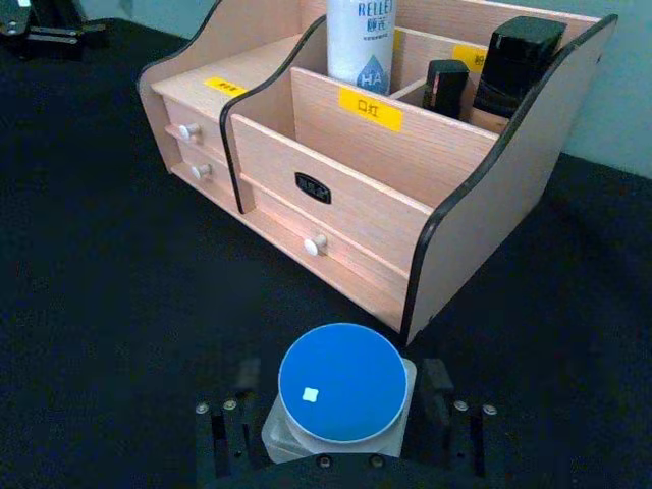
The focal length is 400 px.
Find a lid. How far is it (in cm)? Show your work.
Pixel: (342, 377)
Endpoints: (279, 383), (406, 383)
Span in pixels = 406 - 279 = 127 px
Physical span ≈ 5.2 cm
Depth = focal length × physical span / span in pixels = 400 × 5.2 / 127 = 16.4 cm
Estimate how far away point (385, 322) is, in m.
0.25
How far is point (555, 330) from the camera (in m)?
0.24
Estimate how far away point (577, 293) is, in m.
0.26
